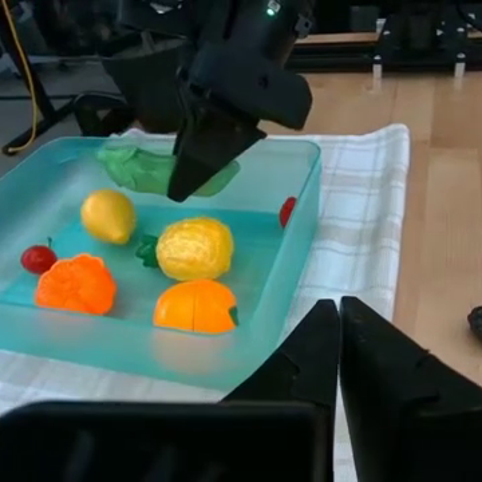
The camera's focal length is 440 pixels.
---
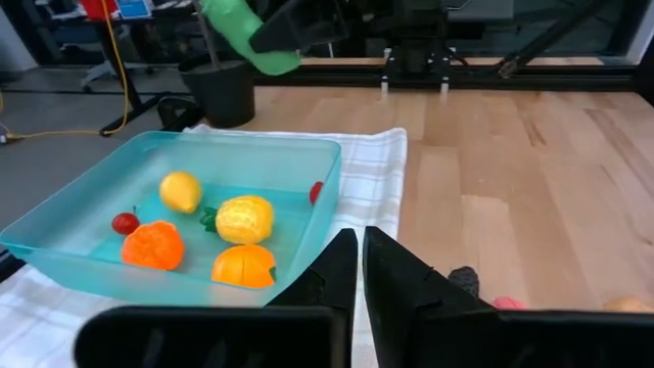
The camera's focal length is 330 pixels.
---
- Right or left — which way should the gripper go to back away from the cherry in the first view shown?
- Right.
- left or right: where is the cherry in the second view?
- Left.
